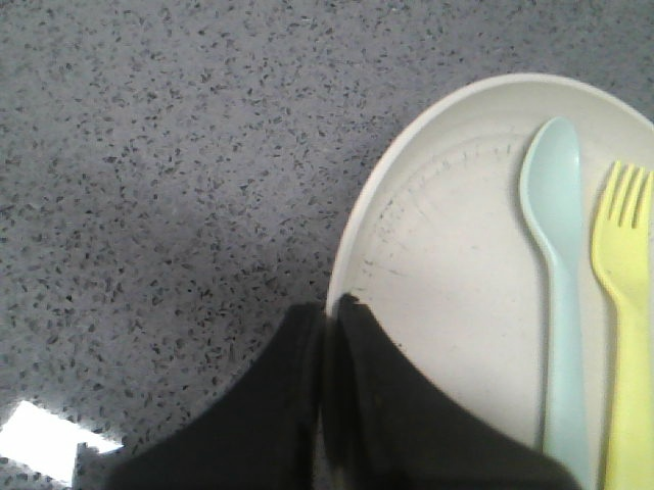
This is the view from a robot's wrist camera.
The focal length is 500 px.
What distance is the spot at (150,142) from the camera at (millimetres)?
approximately 187 millimetres
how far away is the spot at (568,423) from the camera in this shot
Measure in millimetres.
approximately 182 millimetres
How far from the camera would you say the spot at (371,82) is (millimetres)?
approximately 216 millimetres
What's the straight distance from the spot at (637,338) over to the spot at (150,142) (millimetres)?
approximately 202 millimetres
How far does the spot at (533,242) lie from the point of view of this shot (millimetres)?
approximately 198 millimetres
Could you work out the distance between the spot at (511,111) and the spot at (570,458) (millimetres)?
approximately 127 millimetres
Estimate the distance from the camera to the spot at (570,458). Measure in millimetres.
approximately 178 millimetres
